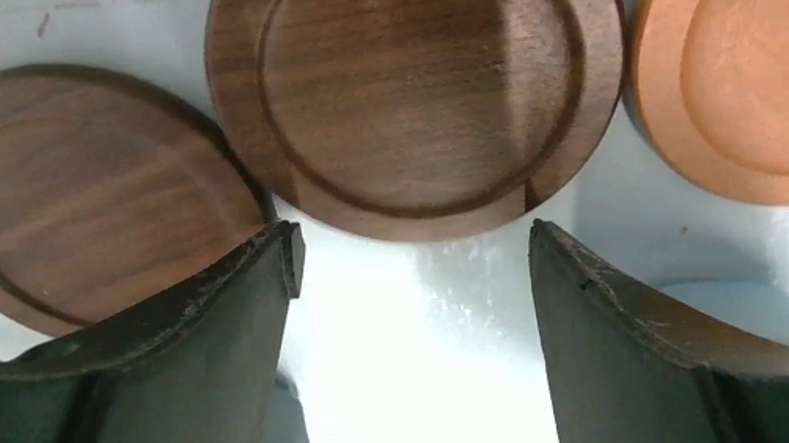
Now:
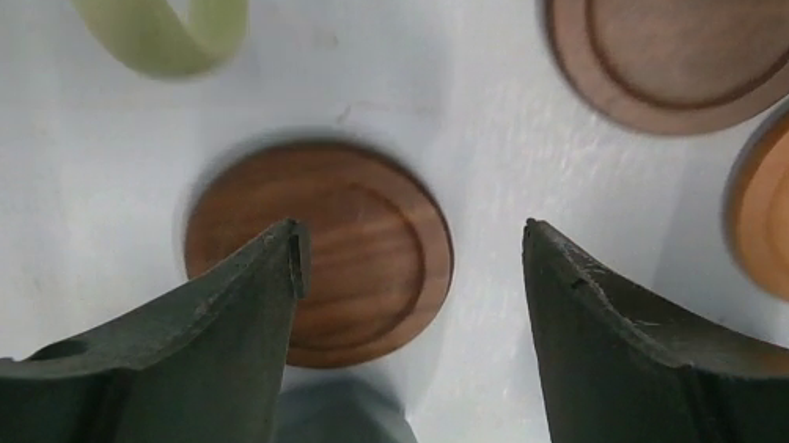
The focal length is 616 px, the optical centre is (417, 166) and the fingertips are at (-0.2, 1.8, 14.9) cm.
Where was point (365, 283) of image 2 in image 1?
[159, 248]
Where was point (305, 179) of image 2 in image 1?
[27, 122]
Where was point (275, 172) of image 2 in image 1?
out of view
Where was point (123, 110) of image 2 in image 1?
out of view
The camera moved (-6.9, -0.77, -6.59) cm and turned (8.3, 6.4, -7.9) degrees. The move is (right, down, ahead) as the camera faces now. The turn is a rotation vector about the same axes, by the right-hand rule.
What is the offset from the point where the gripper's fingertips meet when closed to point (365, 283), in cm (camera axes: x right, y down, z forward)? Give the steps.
Match in image 1: (159, 248)
Lens distortion: small
Corrected for the turn = (159, 248) rotated by (-8.3, -6.4, 7.9) degrees = (49, 304)
Shift in x = 49 - 365 = -316 px
Pixels from centre = 49 - 417 = -368 px
Depth = (focal length * move right - pixels from centre * move ahead) / shift = (616 * (-6.9) - (-368) * (-6.59)) / (-316) = (-4250.4 - 2425.12) / (-316) = -6675.52 / (-316) = 21.1 cm
Right of the camera = (x - centre x) * depth / focal length = (365 - 417) * 21.1 / 616 = -1.8 cm
Down from the camera = (y - centre y) * depth / focal length = (283 - 166) * 21.1 / 616 = 4.0 cm
Offset = (right, down, depth) - fingertips = (-1.8, 4.0, 21.1) - (-0.2, 1.8, 14.9) = (-1.6, 2.2, 6.2) cm
Would the fingertips close on that exact spot? no
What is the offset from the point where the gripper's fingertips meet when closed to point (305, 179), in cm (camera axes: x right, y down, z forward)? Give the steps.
Match in image 1: (27, 122)
Lens distortion: small
Corrected for the turn = (27, 122) rotated by (-8.3, -6.4, 7.9) degrees = (-69, 149)
Shift in x = -69 - 305 = -374 px
Pixels from centre = -69 - 417 = -486 px
Depth = (focal length * move right - pixels from centre * move ahead) / shift = (616 * (-6.9) - (-486) * (-6.59)) / (-374) = (-4250.4 - 3202.74) / (-374) = -7453.14 / (-374) = 19.9 cm
Right of the camera = (x - centre x) * depth / focal length = (305 - 417) * 19.9 / 616 = -3.6 cm
Down from the camera = (y - centre y) * depth / focal length = (179 - 166) * 19.9 / 616 = 0.4 cm
Offset = (right, down, depth) - fingertips = (-3.6, 0.4, 19.9) - (-0.2, 1.8, 14.9) = (-3.4, -1.4, 5.0) cm
Would the fingertips close on that exact spot? no
